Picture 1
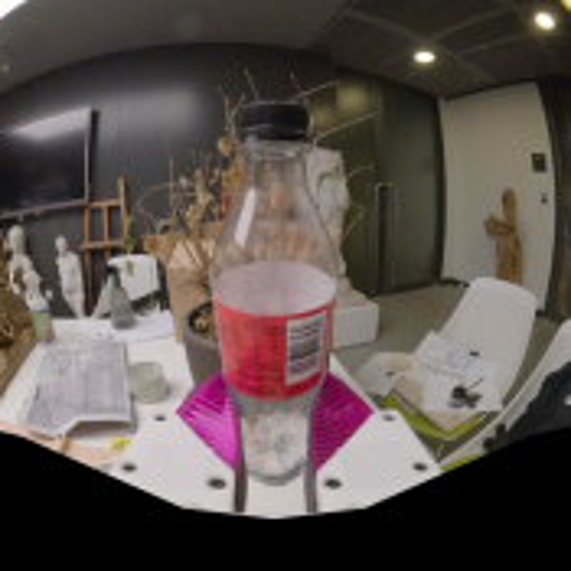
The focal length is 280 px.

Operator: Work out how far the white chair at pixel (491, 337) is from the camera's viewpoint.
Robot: approximately 3.0 ft
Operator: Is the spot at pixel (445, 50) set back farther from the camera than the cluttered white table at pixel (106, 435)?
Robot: yep
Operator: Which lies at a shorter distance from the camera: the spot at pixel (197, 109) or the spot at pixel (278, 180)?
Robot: the spot at pixel (278, 180)
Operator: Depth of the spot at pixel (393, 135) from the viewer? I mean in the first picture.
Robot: approximately 9.2 ft
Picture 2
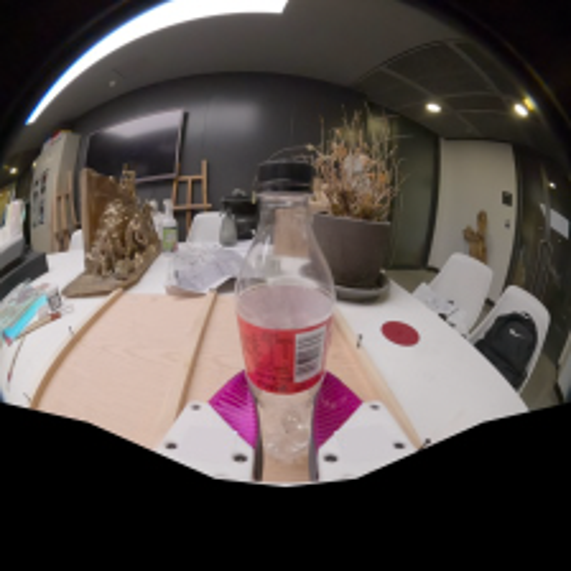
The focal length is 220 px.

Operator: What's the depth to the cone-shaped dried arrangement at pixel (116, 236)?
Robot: approximately 1.7 ft
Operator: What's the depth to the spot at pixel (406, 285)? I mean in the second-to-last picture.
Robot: approximately 11.1 ft
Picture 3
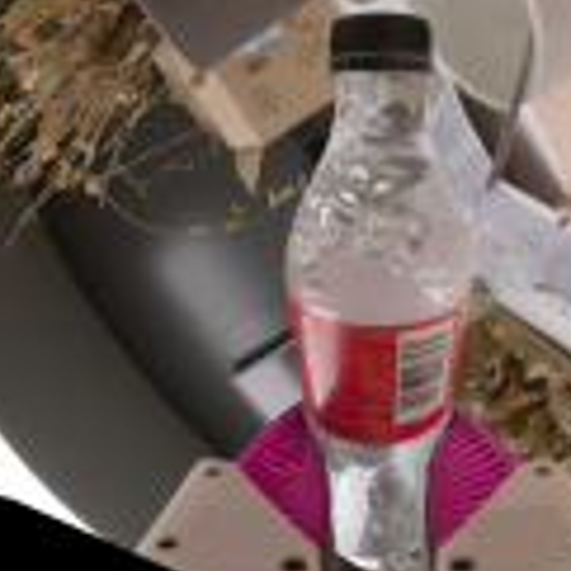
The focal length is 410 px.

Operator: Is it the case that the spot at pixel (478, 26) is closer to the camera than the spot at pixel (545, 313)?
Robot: yep
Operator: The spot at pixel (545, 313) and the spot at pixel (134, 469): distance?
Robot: approximately 7.5 ft
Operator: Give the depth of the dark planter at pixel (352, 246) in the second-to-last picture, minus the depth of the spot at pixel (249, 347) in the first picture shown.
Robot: 1.3 ft
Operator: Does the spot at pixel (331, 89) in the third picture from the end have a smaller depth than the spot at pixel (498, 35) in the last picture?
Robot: nope
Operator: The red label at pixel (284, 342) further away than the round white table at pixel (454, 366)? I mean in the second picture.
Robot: nope
